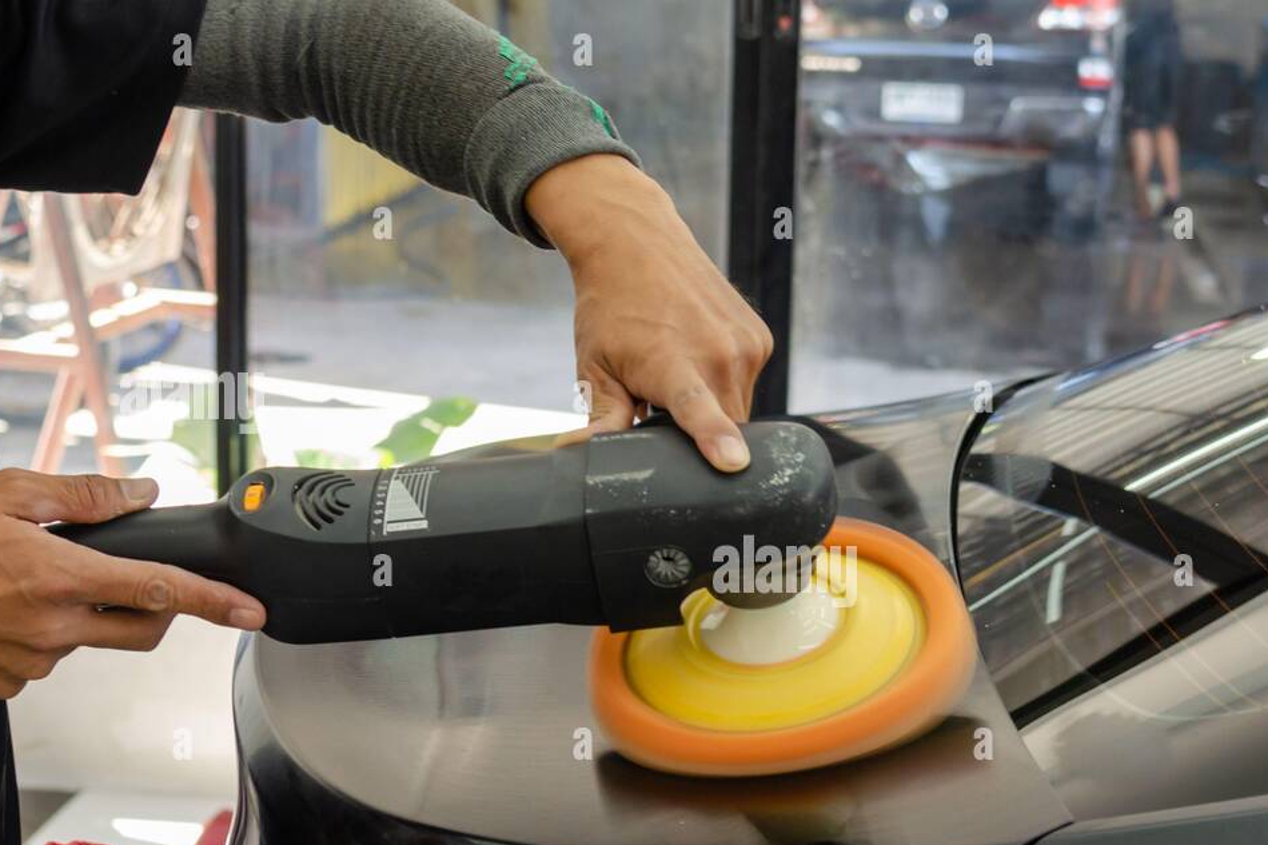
Between point column 724, row 809 and point column 180, row 72, which is nearer the lens? point column 724, row 809
Determine whether the yellow backing plate located at column 786, row 684 is positioned at a distance of less than 3 m from the camera. yes
Depth estimate for the black power tool located at column 499, row 534, please. A rough figure will do. approximately 1.3 m
